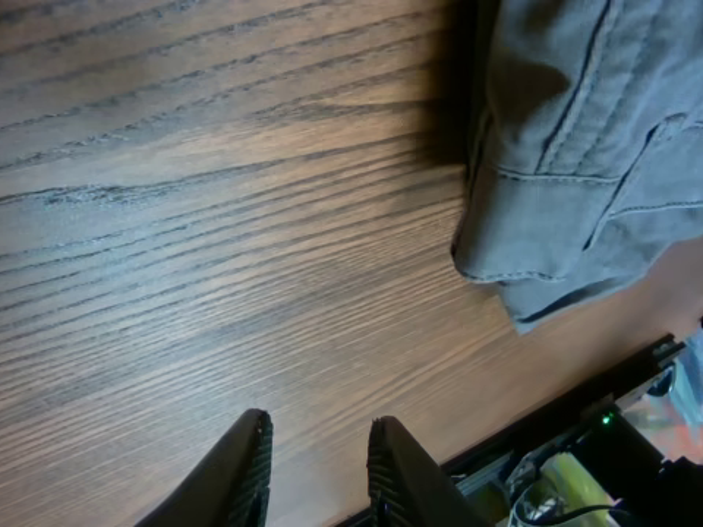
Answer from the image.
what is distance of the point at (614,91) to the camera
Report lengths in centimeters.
12.4 centimeters.

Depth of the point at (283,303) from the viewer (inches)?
6.6 inches.

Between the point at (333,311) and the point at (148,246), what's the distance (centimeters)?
8.1 centimeters.

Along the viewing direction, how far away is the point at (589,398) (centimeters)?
48.0 centimeters.

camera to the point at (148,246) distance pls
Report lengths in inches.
4.8 inches.

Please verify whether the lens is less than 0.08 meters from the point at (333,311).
No.

